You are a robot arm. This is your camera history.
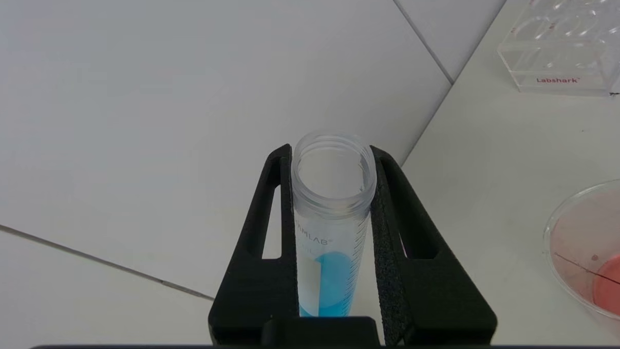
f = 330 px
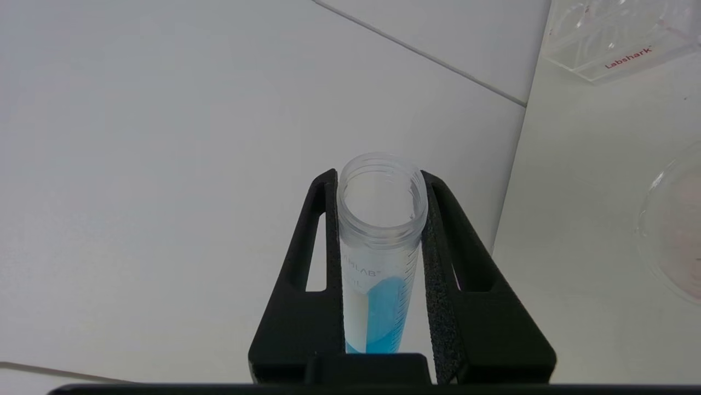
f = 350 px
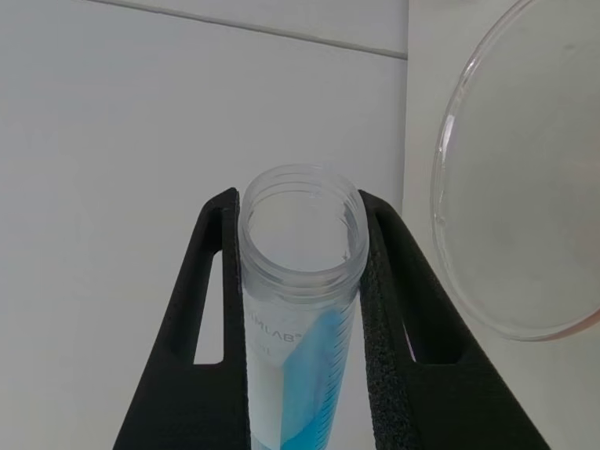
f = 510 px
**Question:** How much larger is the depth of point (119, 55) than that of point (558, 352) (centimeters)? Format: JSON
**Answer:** {"result_cm": 9.6}

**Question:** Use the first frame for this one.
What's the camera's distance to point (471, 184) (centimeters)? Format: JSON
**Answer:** {"result_cm": 39.0}

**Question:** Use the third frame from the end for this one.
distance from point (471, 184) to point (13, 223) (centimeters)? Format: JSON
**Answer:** {"result_cm": 44.4}

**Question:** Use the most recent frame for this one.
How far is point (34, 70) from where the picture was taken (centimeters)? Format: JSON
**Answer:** {"result_cm": 33.8}

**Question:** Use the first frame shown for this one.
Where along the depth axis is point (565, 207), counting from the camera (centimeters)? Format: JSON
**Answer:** {"result_cm": 20.3}

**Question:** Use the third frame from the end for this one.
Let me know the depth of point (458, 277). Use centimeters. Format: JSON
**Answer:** {"result_cm": 7.3}

